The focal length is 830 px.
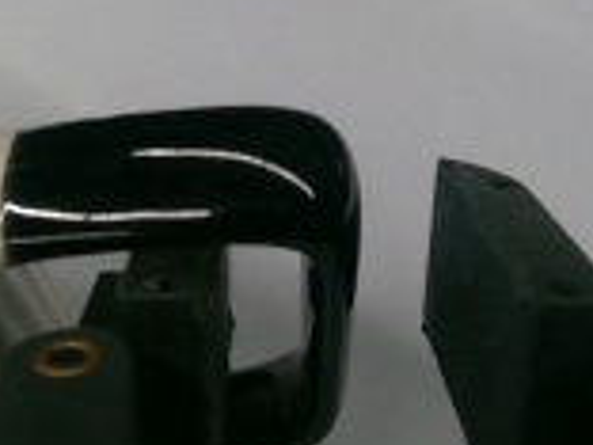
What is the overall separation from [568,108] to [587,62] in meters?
0.014

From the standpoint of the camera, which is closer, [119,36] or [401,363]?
[401,363]

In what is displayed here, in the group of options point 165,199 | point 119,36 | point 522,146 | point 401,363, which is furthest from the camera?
point 119,36

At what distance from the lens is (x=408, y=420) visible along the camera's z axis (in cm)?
14.1

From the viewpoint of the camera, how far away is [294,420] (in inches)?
4.10

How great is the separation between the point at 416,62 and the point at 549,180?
40 mm

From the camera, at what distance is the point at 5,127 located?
17.9 cm

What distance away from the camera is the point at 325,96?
0.178 metres

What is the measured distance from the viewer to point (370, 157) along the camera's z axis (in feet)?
0.554

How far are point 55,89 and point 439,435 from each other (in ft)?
0.364

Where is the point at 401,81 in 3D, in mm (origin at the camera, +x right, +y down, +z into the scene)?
(22, -31, 179)

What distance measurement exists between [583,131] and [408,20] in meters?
0.047

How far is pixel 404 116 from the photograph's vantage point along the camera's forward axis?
17.4 cm

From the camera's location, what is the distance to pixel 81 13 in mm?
196

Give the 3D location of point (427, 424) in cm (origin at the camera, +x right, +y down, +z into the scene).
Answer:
(2.1, 3.3, 14.0)

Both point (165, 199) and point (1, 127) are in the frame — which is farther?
point (1, 127)

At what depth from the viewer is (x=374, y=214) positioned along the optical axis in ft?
0.532

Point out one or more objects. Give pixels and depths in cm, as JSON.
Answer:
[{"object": "black handle", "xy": [207, 180], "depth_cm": 5.7}]
